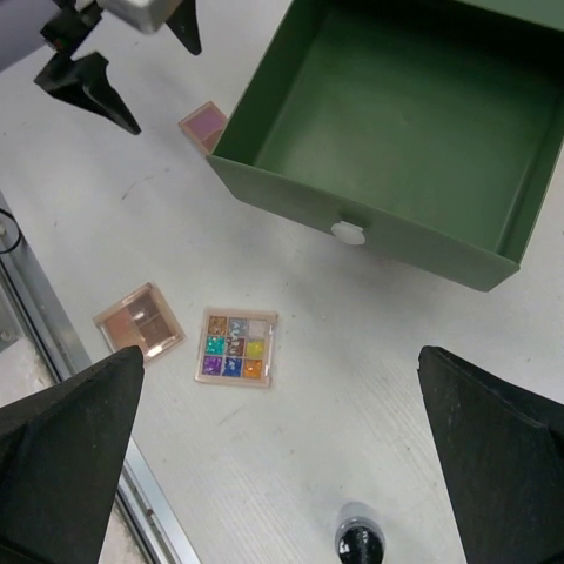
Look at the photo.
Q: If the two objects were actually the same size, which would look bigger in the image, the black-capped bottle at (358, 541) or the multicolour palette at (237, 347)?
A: The black-capped bottle.
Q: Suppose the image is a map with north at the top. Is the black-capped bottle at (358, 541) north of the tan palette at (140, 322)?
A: No.
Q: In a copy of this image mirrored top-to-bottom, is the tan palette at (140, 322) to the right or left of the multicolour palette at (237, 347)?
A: Left.
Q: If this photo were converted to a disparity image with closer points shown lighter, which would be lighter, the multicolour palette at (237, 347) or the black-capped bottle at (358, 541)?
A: The black-capped bottle.
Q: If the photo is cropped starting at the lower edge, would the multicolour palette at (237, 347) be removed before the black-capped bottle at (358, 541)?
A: No.
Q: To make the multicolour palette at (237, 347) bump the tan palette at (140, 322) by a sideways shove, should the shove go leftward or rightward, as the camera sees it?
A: Leftward.
